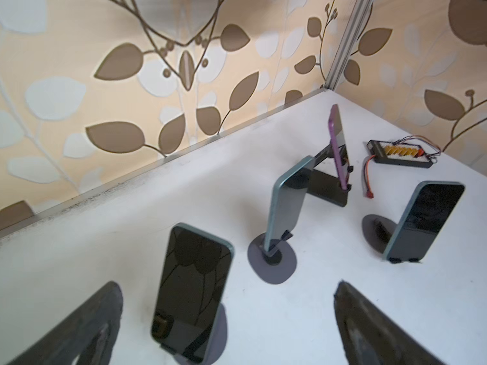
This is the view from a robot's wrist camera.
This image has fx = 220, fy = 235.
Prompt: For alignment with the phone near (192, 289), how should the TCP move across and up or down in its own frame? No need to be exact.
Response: left: 0.04 meters and down: 0.12 meters

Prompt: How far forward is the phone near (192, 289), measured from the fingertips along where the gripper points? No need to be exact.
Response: 0.09 meters

